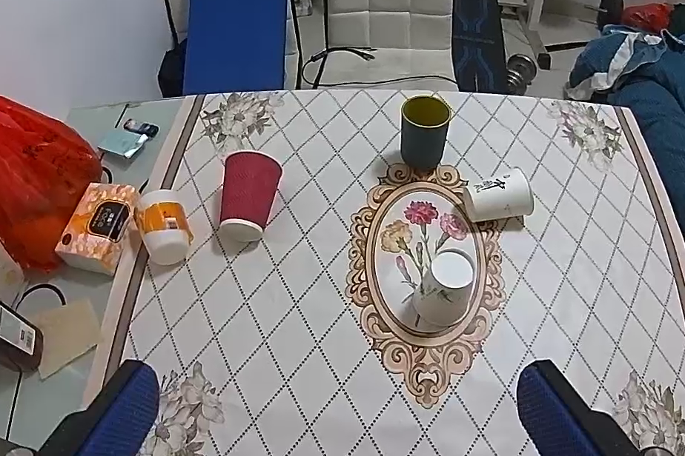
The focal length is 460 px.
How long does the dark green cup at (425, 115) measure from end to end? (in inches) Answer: 4.7 inches.
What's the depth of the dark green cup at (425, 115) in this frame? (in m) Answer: 0.682 metres.
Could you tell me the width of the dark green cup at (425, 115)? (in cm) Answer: 6.8 centimetres.
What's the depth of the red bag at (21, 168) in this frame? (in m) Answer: 0.599 metres.
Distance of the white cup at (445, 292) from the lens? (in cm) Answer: 52.3 centimetres.
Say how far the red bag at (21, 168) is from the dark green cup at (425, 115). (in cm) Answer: 65.3 centimetres.
